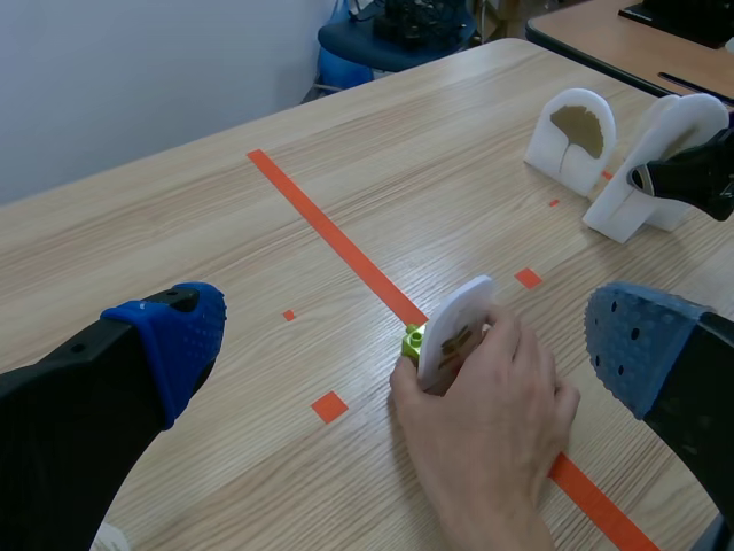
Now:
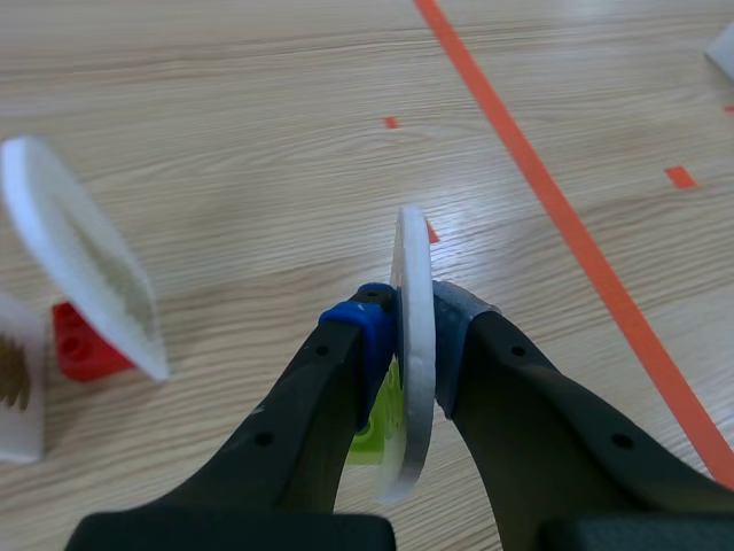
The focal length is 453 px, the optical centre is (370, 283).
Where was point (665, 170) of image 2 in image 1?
[516, 275]
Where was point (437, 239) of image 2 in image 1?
[346, 407]
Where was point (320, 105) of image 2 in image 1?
[229, 320]
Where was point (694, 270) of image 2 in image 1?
[557, 357]
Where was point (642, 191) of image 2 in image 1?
[502, 301]
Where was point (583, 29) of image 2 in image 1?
[425, 173]
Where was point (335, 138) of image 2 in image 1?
[247, 346]
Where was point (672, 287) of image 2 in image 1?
hidden
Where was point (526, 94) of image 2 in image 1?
[392, 249]
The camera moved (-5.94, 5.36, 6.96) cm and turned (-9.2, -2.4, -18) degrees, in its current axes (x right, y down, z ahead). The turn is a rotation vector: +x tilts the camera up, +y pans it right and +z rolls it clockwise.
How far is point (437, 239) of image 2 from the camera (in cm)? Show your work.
In image 1: (346, 407)
Lens distortion: small
With the camera's turn undone = (346, 407) rotated by (9.2, 2.4, 18) degrees = (340, 322)
Shift in x = 340 - 437 = -97 px
Pixels from centre = 340 - 370 = -30 px
Depth = (focal length * move right - pixels from centre * move ahead) / shift = (453 * (-5.94) - (-30) * 6.96) / (-97) = (-2690.82 - (-208.8)) / (-97) = -2482.02 / (-97) = 25.6 cm
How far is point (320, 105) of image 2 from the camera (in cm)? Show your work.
In image 1: (229, 320)
Lens distortion: small
With the camera's turn undone = (229, 320) rotated by (9.2, 2.4, 18) degrees = (255, 206)
Shift in y = 206 - 105 = 101 px
Pixels from centre = 206 - 283 = -77 px
Depth = (focal length * move down - pixels from centre * move ahead) / shift = (453 * 5.36 - (-77) * 6.96) / 101 = (2428.08 - (-535.92)) / 101 = 2964 / 101 = 29.3 cm
